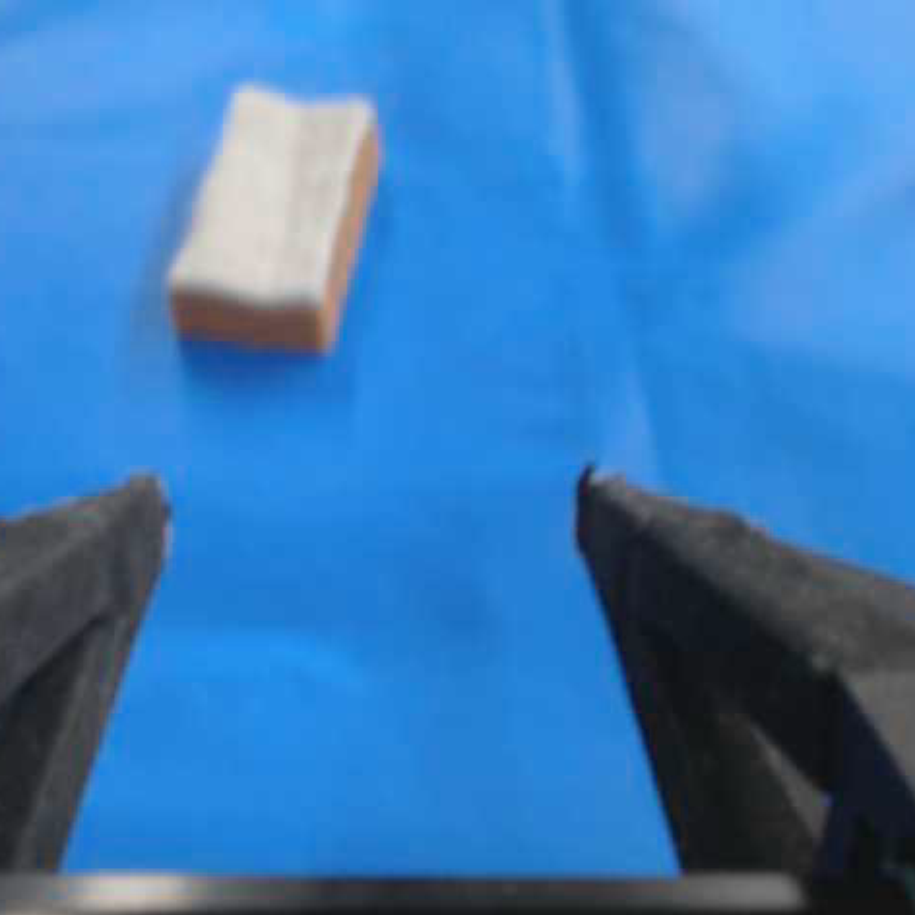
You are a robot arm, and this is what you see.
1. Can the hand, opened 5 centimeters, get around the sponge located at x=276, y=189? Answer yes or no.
No
